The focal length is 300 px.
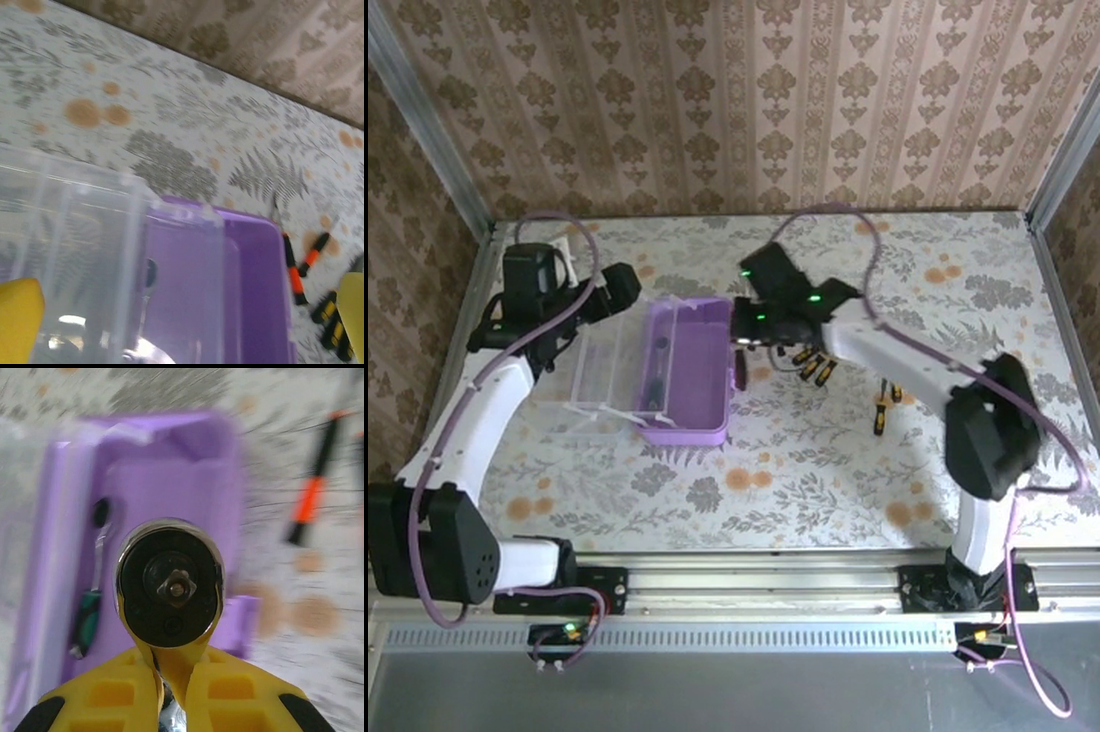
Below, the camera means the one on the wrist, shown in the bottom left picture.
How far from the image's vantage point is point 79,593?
27.6 centimetres

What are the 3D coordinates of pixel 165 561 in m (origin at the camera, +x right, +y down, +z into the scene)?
(-0.004, 0.003, 0.067)

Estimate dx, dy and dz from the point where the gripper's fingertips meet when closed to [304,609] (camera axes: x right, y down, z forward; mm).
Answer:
(91, 6, 120)

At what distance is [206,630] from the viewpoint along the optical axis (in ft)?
0.229

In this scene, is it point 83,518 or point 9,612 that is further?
point 9,612

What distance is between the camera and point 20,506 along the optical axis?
33.6 cm

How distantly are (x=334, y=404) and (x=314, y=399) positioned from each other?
14mm

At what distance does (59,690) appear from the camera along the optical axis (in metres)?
0.065

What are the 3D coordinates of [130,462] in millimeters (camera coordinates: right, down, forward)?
(-48, -82, 274)

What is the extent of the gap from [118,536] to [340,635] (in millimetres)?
192

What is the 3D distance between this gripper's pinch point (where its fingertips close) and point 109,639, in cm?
19.9

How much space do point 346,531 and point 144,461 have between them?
173 mm

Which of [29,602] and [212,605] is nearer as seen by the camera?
[212,605]

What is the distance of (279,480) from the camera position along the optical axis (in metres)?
0.225

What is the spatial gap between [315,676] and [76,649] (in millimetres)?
200

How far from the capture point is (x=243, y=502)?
0.235 meters

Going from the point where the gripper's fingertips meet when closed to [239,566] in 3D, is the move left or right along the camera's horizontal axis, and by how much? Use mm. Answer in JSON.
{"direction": "right", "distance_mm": 48}

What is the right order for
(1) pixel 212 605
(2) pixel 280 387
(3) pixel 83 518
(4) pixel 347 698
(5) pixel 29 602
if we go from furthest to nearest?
(5) pixel 29 602, (3) pixel 83 518, (2) pixel 280 387, (4) pixel 347 698, (1) pixel 212 605

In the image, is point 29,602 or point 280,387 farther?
point 29,602

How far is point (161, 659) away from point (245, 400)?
0.227 meters

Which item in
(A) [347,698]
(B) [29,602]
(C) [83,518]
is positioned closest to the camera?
(A) [347,698]

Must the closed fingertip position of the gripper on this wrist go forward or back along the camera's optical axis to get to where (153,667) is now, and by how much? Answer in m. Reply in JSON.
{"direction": "back", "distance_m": 0.017}

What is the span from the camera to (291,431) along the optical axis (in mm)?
224

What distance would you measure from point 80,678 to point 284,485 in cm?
20.0

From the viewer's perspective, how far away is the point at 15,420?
35.0 centimetres

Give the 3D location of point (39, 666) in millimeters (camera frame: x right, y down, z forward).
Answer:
(-152, 125, 307)

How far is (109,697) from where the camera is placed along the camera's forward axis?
0.068 metres
